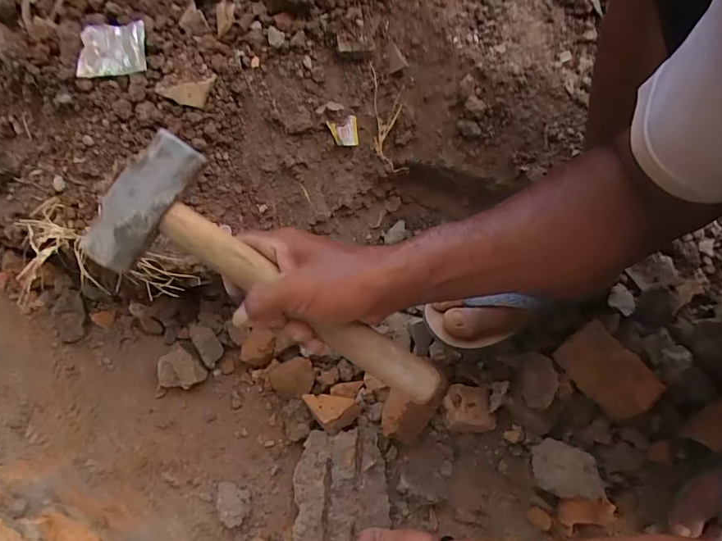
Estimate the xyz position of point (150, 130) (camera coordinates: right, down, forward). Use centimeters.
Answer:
(-23.4, -15.6, 53.1)

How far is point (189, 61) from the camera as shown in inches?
20.79

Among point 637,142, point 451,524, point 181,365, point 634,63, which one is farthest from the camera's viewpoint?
point 181,365

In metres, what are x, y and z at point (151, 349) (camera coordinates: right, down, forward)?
(-0.319, 0.121, 0.727)

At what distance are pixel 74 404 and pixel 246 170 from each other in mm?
446

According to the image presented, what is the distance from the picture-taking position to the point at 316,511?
1.896ft

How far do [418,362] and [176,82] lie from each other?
15.65 inches

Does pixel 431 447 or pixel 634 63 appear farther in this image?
pixel 431 447

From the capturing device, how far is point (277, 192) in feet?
1.872

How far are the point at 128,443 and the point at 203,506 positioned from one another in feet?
0.471

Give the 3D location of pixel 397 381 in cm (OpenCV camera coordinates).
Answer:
(2.9, 8.8, 36.8)

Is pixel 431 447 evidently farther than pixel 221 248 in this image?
Yes

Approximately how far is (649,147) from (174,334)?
2.146 feet

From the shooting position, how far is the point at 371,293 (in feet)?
1.103

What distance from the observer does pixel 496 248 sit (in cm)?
35.5

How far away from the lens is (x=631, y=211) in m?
0.358

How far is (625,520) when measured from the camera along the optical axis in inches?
22.46

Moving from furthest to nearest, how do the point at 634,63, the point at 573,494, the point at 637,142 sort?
the point at 573,494 > the point at 634,63 > the point at 637,142

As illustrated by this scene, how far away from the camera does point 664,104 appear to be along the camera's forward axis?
0.982 ft

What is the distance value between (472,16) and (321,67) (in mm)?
191

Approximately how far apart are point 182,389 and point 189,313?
0.111m

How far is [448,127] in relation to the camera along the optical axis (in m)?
0.562

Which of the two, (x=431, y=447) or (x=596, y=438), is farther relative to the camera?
(x=431, y=447)
